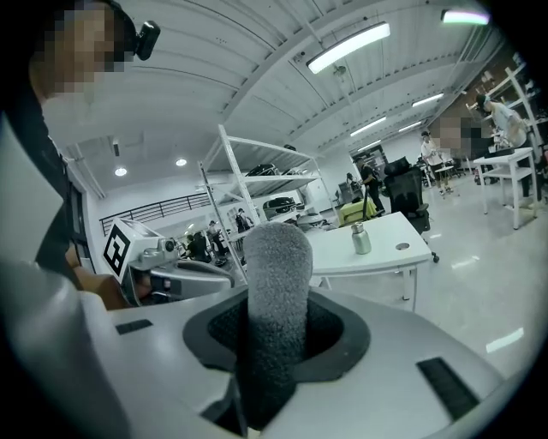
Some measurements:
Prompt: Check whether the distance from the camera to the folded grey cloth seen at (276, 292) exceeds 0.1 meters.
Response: No

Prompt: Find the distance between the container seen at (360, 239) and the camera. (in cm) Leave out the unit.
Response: 49.6

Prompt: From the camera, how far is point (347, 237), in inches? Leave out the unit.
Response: 30.7

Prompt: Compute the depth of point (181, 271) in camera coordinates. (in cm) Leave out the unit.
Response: 13.5

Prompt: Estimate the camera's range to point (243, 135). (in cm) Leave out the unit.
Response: 242.1

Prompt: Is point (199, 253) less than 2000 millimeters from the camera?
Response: No

